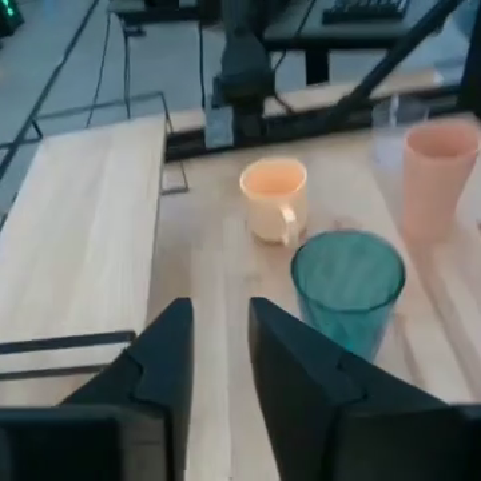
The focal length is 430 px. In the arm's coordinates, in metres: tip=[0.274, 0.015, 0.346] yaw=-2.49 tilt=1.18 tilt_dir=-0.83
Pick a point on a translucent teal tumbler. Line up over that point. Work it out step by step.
Translucent teal tumbler: at (349, 287)
Going straight down, the gripper lands: below the image
Offset right in the image ≈ 0.099 m
Offset up in the image ≈ 0.210 m
Image right, in the arm's axes = (cos(yaw), sin(yaw)) = (cos(-2.49), sin(-2.49)) = (-0.795, -0.606)
Image up, in the arm's axes = (-sin(yaw), cos(yaw)) = (0.606, -0.795)
Move = offset right × image right + offset up × image up = 0.099 × (-0.795, -0.606) + 0.210 × (0.606, -0.795) = (0.049, -0.227) m
New position = tip + move = (0.274, 0.015) + (0.049, -0.227) = (0.323, -0.212) m
Length of the move = √(0.049² + (-0.227)²) = 0.232 m
Lined up before moving (within 0.02 m)? 0.232 ≥ 0.02, so no
